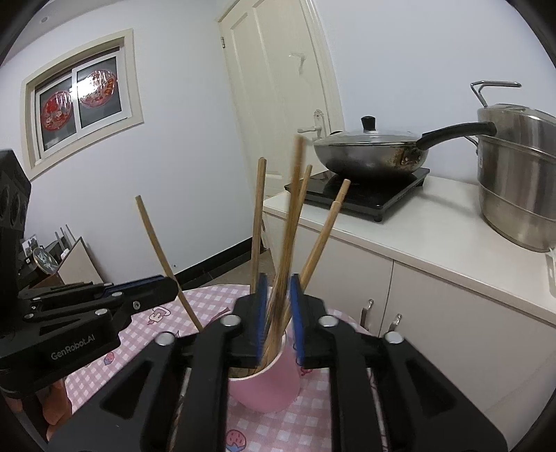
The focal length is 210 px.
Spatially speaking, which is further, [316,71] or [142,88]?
[142,88]

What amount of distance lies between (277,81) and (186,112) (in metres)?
0.72

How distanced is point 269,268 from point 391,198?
1310 mm

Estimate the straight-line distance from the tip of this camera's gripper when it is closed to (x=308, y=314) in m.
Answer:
0.05

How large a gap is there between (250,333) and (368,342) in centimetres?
4.5

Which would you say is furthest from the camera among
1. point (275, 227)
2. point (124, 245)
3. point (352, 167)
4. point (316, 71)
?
point (124, 245)

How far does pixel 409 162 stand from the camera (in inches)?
14.68

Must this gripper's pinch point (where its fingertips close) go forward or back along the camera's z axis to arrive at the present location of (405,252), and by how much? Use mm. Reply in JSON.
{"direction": "forward", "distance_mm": 151}

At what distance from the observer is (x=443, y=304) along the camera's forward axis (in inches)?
9.27

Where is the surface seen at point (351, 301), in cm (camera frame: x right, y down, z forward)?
(16.0, 15.8, 42.0)

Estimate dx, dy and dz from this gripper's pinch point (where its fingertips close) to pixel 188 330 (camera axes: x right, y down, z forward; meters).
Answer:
(-0.148, 0.135, 0.176)

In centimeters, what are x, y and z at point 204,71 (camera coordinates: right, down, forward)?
(-53.8, -116.2, 123.7)

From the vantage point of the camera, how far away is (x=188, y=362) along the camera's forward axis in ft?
0.20

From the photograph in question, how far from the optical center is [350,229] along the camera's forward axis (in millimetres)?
377

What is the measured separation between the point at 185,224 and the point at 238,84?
109.8 centimetres

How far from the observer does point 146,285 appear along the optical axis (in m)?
0.12

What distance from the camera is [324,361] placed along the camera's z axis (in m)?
0.06

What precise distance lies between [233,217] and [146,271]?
83.6 cm

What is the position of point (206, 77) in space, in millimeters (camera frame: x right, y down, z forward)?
(-522, -1116, 1264)

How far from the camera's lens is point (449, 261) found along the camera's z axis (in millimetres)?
233

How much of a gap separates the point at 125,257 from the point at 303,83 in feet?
5.23

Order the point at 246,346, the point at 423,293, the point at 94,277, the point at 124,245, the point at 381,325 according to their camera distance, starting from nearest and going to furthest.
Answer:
the point at 246,346 < the point at 423,293 < the point at 381,325 < the point at 94,277 < the point at 124,245

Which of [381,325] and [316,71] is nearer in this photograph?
[381,325]

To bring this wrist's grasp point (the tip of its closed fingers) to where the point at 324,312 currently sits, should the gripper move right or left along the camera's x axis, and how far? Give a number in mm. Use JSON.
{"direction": "right", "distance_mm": 20}

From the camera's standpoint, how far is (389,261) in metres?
0.31

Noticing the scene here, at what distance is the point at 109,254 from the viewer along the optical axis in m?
1.21

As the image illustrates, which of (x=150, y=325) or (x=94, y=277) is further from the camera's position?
(x=94, y=277)
